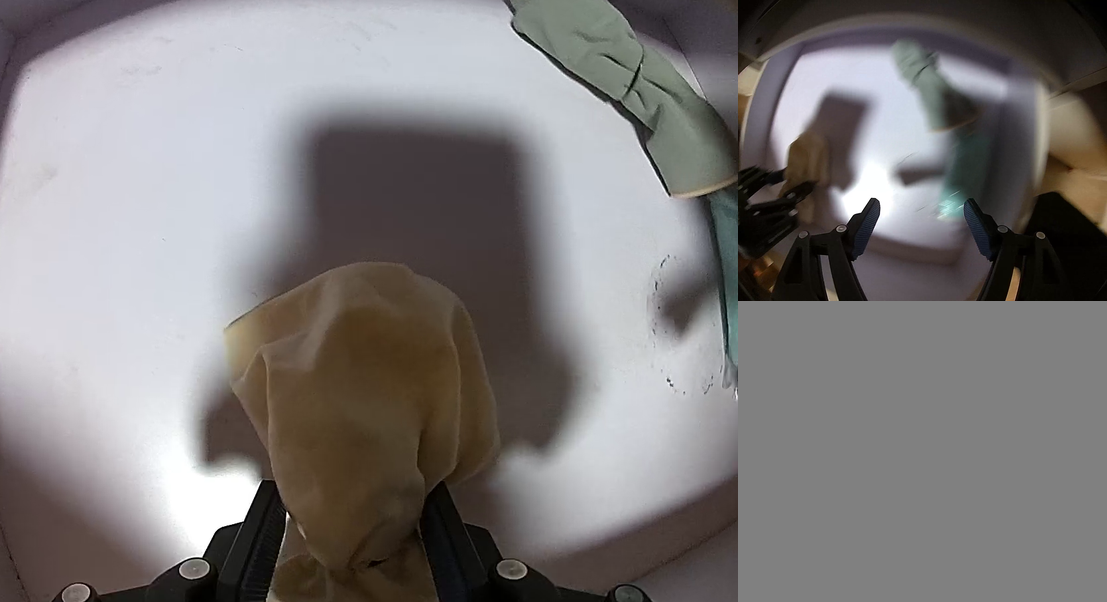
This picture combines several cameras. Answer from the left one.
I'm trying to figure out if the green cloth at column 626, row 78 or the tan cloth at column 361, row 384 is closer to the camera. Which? tan cloth
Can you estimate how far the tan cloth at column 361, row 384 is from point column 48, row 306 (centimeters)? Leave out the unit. 12.1
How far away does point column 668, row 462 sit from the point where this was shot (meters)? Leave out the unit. 0.136
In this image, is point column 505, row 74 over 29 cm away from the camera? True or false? False.
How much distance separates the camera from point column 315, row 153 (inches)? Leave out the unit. 5.3
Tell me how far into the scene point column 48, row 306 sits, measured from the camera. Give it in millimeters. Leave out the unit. 116
